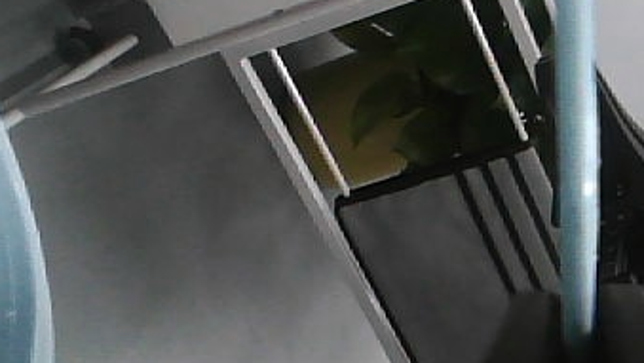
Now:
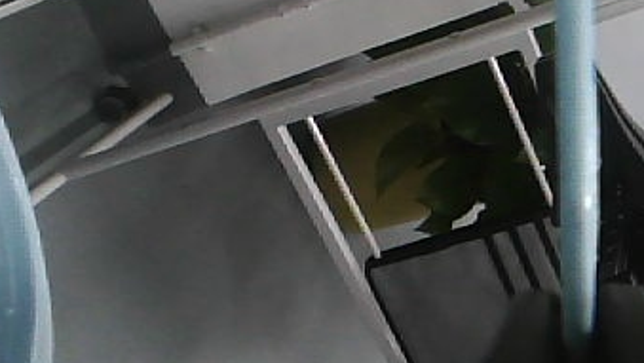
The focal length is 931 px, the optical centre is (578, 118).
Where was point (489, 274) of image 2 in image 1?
[461, 212]
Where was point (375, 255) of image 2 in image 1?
[344, 194]
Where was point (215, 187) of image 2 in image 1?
[185, 135]
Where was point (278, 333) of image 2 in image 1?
[253, 285]
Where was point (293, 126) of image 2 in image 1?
[256, 59]
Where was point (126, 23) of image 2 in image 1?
out of view
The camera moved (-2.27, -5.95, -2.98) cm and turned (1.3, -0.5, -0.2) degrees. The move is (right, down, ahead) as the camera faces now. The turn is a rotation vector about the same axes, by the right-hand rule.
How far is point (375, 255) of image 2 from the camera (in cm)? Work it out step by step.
Match in image 1: (344, 194)
Lens distortion: small
Corrected for the turn = (344, 194) rotated by (-1.3, 0.5, 0.2) degrees = (352, 214)
Parallax in y = 214 - 255 = -41 px
Pixels from centre = 214 - 118 = 96 px
Depth = (focal length * move down - pixels from centre * move ahead) / parallax = (931 * (-5.95) - 96 * (-2.98)) / (-41) = (-5539.45 - (-286.08)) / (-41) = -5253.37 / (-41) = 128.1 cm
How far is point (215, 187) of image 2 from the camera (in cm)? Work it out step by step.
Match in image 1: (185, 135)
Lens distortion: small
Corrected for the turn = (185, 135) rotated by (-1.3, 0.5, 0.2) degrees = (194, 155)
Parallax in y = 155 - 187 = -32 px
Pixels from centre = 155 - 118 = 37 px
Depth = (focal length * move down - pixels from centre * move ahead) / parallax = (931 * (-5.95) - 37 * (-2.98)) / (-32) = (-5539.45 - (-110.26)) / (-32) = -5429.19 / (-32) = 169.7 cm
